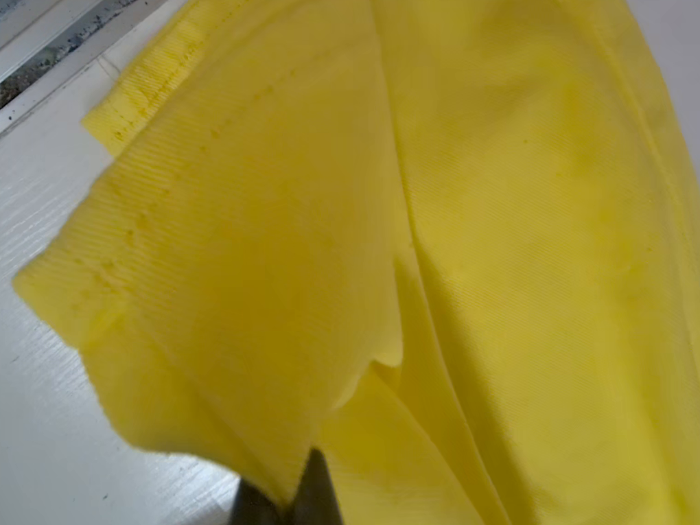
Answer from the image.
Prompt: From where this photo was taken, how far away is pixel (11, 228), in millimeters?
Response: Roughly 173 millimeters

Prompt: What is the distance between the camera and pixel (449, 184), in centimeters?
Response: Roughly 19.9 centimeters

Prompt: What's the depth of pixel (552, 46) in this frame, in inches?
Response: Roughly 7.7 inches

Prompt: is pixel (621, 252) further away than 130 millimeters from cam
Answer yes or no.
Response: Yes

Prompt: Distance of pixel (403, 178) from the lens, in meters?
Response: Roughly 0.195 meters

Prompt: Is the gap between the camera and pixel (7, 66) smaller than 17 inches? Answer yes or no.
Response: Yes

